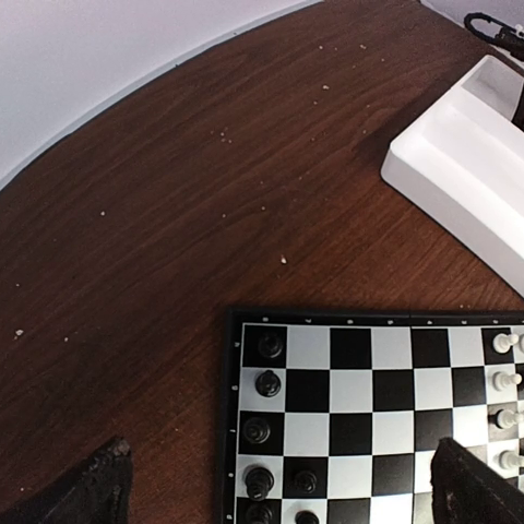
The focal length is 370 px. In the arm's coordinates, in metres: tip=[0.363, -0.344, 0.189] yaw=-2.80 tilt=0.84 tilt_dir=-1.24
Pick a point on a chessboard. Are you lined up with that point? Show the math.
Chessboard: pixel (341, 403)
Where the gripper would land if lowered vertically: (281, 442)
Gap right in the picture ≈ 0.043 m
Gap up in the picture ≈ 0.027 m
Picture right, in the arm's axes = (cos(yaw), sin(yaw)) = (cos(-2.80), sin(-2.80)) = (-0.942, -0.335)
Picture up, in the arm's axes = (-sin(yaw), cos(yaw)) = (0.335, -0.942)
Move = gap right · picture right + gap up · picture up = 0.043 · (-0.942, -0.335) + 0.027 · (0.335, -0.942) = (-0.031, -0.040) m
Target = tip + move = (0.363, -0.344) + (-0.031, -0.040) = (0.332, -0.384) m
Length of the move = √((-0.031)² + (-0.040)²) = 0.051 m
Lined up (within 0.02 m)? 0.051 ≥ 0.02, so no
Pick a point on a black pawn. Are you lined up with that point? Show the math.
Black pawn: pixel (259, 479)
Where the gripper would land if lowered vertically: (281, 442)
Gap right in the picture ≈ -0.014 m
Gap up in the picture ≈ -0.027 m
Picture right, in the arm's axes = (cos(yaw), sin(yaw)) = (cos(-2.80), sin(-2.80)) = (-0.942, -0.335)
Picture up, in the arm's axes = (-sin(yaw), cos(yaw)) = (0.335, -0.942)
Move = gap right · picture right + gap up · picture up = -0.014 · (-0.942, -0.335) + (-0.027) · (0.335, -0.942) = (0.004, 0.030) m
Target = tip + move = (0.363, -0.344) + (0.004, 0.030) = (0.367, -0.314) m
Length of the move = √(0.004² + 0.030²) = 0.030 m
Lined up (within 0.02 m)? 0.030 ≥ 0.02, so no
